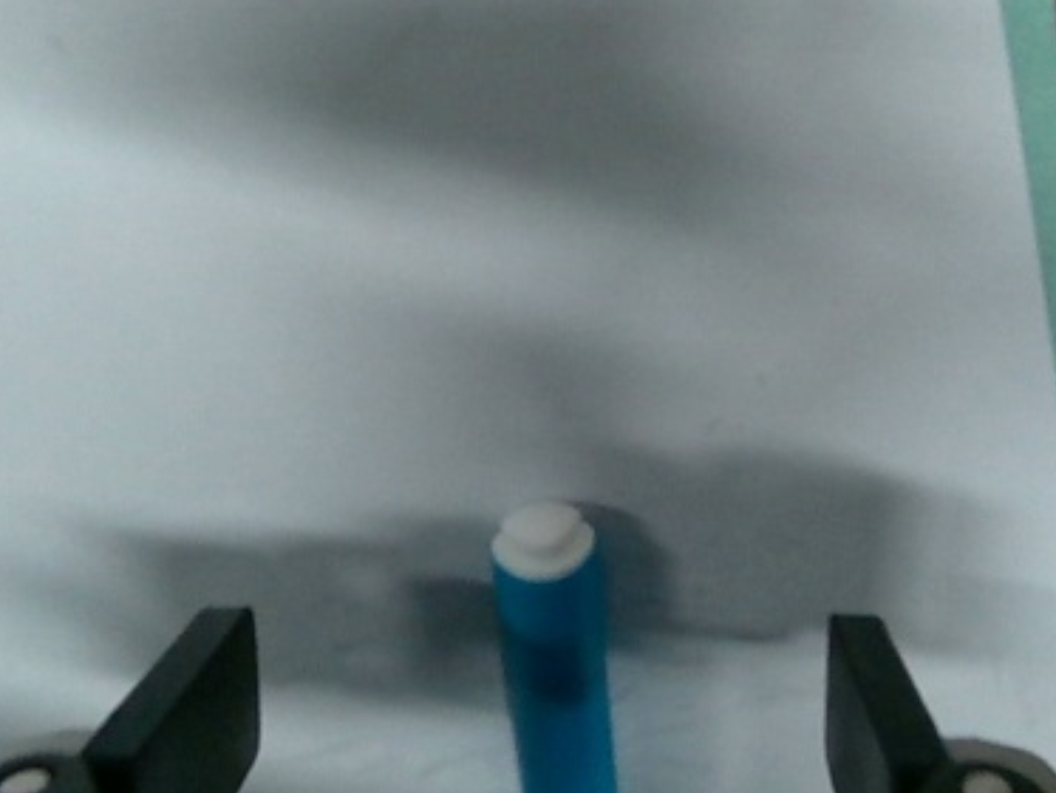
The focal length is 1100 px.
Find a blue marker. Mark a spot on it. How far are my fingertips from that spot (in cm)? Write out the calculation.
Where the fingertips would meet: at (551, 653), depth ≈ 16.4 cm
Blue marker: at (561, 732), depth ≈ 16.8 cm
Forward = object depth - fingertip depth = 16.8 - 16.4 = 0.4 cm
Right of the fingertips ≈ 0.1 cm
Down from the fingertips ≈ 1.4 cm
Straight-line distance = sqrt(forward^2 + right^2 + down^2) = sqrt(0.4^2 + 0.1^2 + 1.4^2) = 1.5 cm
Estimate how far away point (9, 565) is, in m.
0.169
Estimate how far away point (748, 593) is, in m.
0.175
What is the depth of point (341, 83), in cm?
15.0
